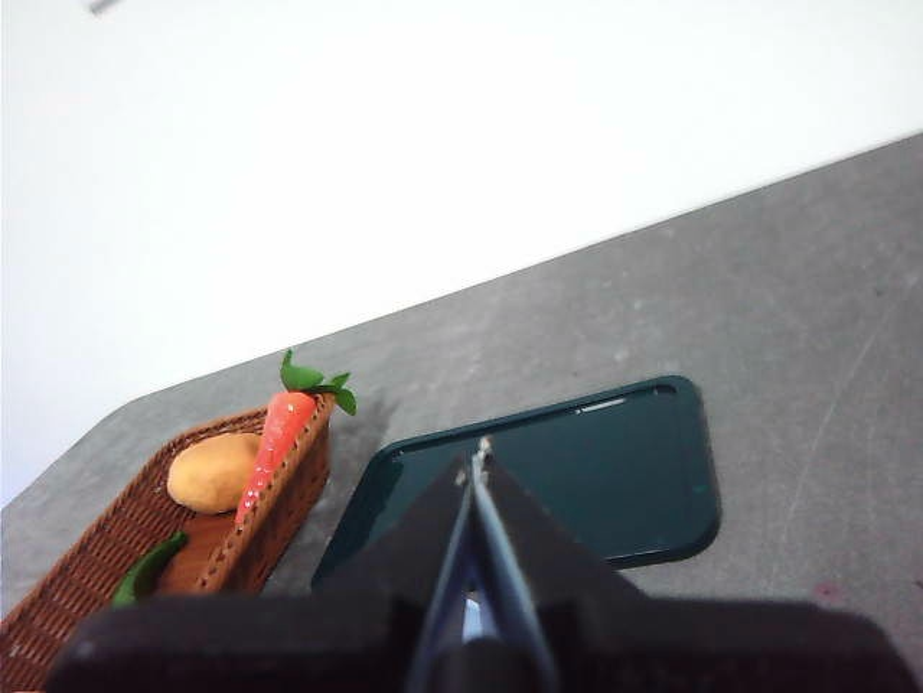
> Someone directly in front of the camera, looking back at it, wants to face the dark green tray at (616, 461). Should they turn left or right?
left
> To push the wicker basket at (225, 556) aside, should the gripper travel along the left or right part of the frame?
left
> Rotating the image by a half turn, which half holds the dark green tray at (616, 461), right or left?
left
